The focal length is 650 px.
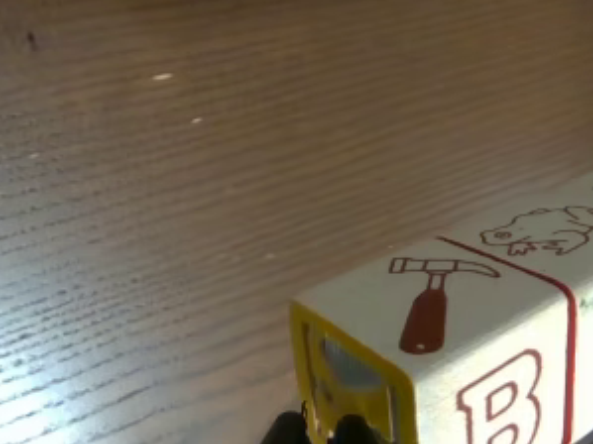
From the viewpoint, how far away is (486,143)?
0.29 metres

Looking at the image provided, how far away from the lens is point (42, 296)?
7.81 inches

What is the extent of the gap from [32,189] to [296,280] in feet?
0.34

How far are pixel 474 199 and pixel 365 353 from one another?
22.0cm

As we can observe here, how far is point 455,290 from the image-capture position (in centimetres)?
10.0

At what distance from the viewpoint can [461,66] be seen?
0.27 metres

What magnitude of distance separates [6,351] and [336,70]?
0.14 meters

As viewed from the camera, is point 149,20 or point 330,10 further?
point 330,10

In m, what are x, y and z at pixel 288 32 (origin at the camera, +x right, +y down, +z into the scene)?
(-0.002, -0.065, 0.221)

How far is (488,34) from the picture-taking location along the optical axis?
0.898 ft

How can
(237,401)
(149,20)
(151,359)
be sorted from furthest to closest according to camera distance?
(237,401), (151,359), (149,20)

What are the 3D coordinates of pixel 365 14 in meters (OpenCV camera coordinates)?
(0.026, -0.076, 0.236)

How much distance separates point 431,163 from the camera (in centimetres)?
27.4

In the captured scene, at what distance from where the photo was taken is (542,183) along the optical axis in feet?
1.05

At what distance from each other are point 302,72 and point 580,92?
0.17 m

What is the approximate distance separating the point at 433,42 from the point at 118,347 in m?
0.17

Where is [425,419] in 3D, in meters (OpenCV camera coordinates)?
(0.017, 0.026, 0.085)

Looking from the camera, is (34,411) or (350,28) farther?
(350,28)

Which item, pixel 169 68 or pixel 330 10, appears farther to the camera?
pixel 330 10

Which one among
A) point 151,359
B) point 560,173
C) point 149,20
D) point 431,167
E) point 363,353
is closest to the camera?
point 363,353

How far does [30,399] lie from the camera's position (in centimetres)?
20.5

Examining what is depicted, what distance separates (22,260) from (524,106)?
0.738ft

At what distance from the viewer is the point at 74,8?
0.18m
